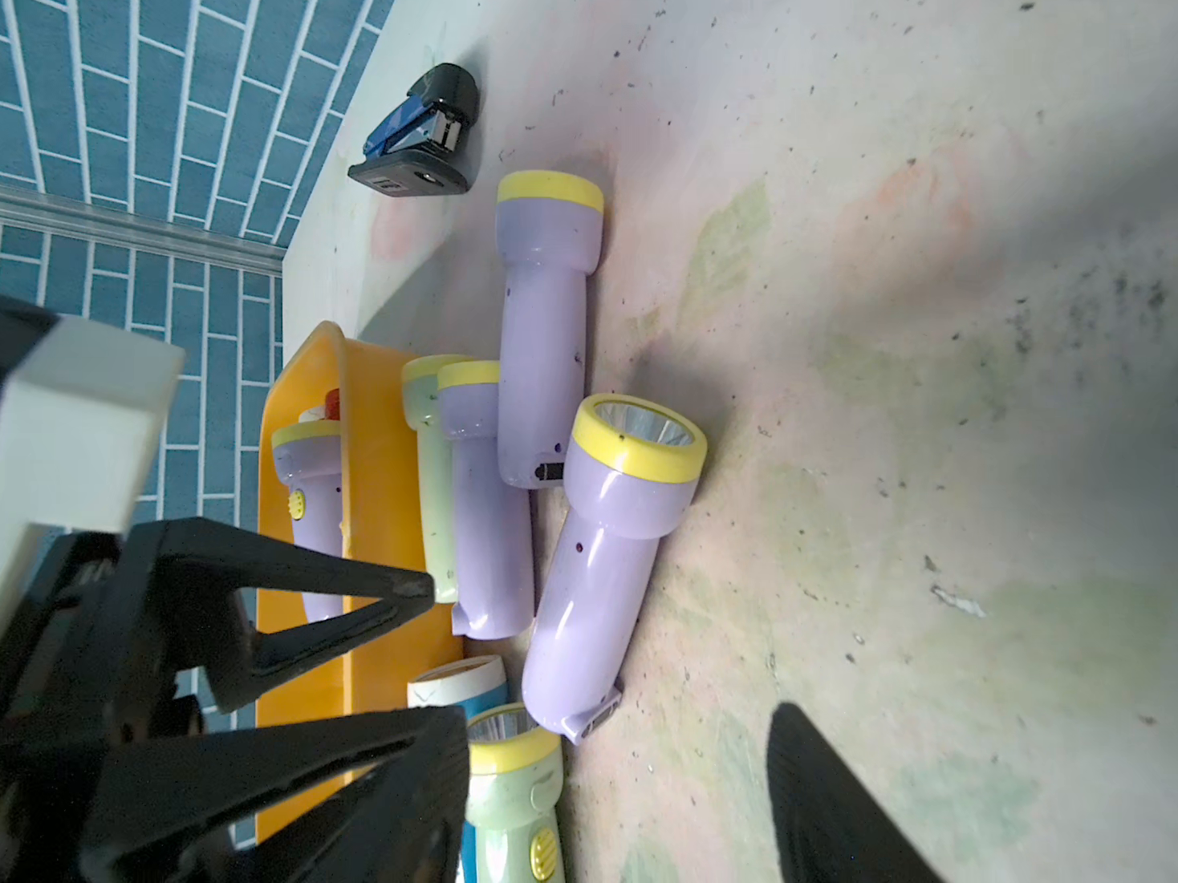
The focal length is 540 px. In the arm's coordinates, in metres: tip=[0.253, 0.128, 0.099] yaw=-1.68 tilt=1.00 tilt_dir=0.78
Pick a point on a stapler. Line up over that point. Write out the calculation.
Stapler: at (411, 163)
Going straight down, the gripper lands at: (856, 635)
Gap right in the picture ≈ -0.239 m
Gap up in the picture ≈ 0.216 m
Picture right, in the arm's axes = (cos(yaw), sin(yaw)) = (cos(-1.68), sin(-1.68)) = (-0.109, -0.994)
Picture up, in the arm's axes = (-sin(yaw), cos(yaw)) = (0.994, -0.109)
Move = gap right × picture right + gap up × picture up = -0.239 × (-0.109, -0.994) + 0.216 × (0.994, -0.109) = (0.241, 0.214) m
Target = tip + move = (0.253, 0.128) + (0.241, 0.214) = (0.494, 0.342) m
Distance to move = √(0.241² + 0.214²) = 0.322 m
Lined up before the move (within 0.02 m)? 0.322 ≥ 0.02, so no
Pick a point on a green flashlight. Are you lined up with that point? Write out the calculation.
Green flashlight: at (512, 751)
Going straight down, the gripper lands at: (856, 635)
Gap right in the picture ≈ -0.128 m
Gap up in the picture ≈ -0.063 m
Picture right, in the arm's axes = (cos(yaw), sin(yaw)) = (cos(-1.68), sin(-1.68)) = (-0.109, -0.994)
Picture up, in the arm's axes = (-sin(yaw), cos(yaw)) = (0.994, -0.109)
Move = gap right × picture right + gap up × picture up = -0.128 × (-0.109, -0.994) + (-0.063) × (0.994, -0.109) = (-0.049, 0.134) m
Target = tip + move = (0.253, 0.128) + (-0.049, 0.134) = (0.204, 0.262) m
Distance to move = √((-0.049)² + 0.134²) = 0.143 m
Lined up (within 0.02 m)? 0.143 ≥ 0.02, so no
